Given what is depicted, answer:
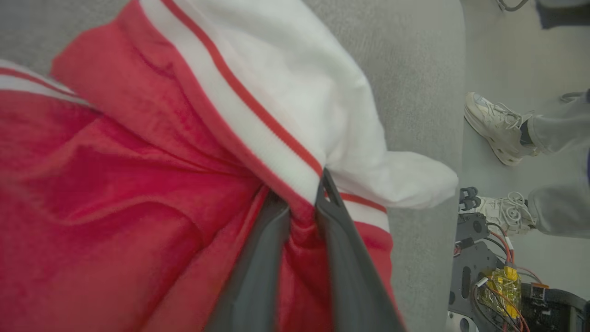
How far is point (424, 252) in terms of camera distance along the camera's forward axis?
18.1 centimetres

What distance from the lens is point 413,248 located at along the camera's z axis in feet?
0.578

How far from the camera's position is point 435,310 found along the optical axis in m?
0.172

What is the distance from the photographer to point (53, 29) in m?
0.106

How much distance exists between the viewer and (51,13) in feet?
0.355

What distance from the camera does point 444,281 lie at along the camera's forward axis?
18.4 centimetres

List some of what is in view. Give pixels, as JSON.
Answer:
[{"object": "garment", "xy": [115, 193]}]
